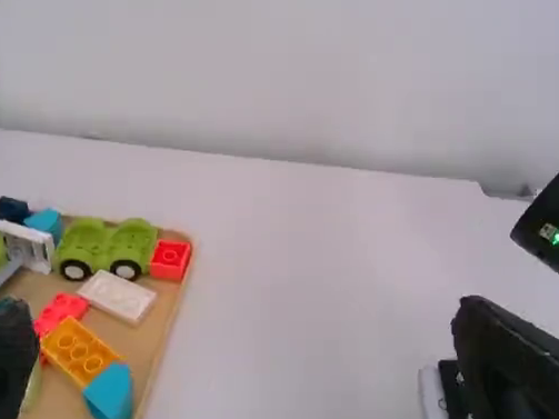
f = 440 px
<question>You're trying to reach the small yellow block located at (72, 348). Move left or right?</question>
<answer>Left.</answer>
<question>How much more forward travel do the fingers need to be level with the small yellow block located at (72, 348)?</question>
<answer>17.0 centimeters.</answer>
